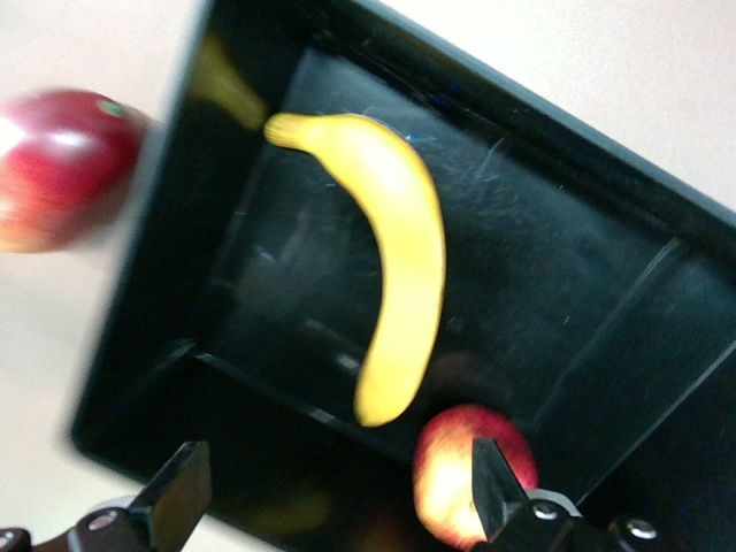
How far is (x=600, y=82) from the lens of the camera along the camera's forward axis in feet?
0.742

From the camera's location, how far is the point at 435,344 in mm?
288

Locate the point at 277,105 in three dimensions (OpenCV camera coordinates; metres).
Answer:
(-0.051, -0.095, 0.240)

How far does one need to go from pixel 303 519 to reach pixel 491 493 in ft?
0.521

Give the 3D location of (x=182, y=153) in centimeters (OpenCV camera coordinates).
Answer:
(-7.6, -5.1, 17.9)

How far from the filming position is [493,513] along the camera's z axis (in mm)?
122

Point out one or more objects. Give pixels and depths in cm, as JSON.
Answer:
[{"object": "apple", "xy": [460, 476], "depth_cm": 25.0}, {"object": "box floor", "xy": [552, 252], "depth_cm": 25.9}, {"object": "mango", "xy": [59, 167], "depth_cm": 21.8}, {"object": "whole banana", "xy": [403, 263], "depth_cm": 23.0}]

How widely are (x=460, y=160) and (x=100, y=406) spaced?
9.14 inches

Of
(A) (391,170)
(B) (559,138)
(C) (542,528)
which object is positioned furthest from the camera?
(A) (391,170)

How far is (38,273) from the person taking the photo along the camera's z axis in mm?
300

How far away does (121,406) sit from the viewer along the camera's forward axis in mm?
244

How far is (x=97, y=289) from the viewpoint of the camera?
30.0 cm

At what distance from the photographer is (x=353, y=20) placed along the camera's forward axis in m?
0.174

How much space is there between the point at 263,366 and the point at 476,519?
0.163 m

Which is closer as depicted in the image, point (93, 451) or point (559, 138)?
point (559, 138)

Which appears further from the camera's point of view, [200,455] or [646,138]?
[646,138]

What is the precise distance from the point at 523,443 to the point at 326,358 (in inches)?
5.39

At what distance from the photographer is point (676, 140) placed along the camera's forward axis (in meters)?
0.232
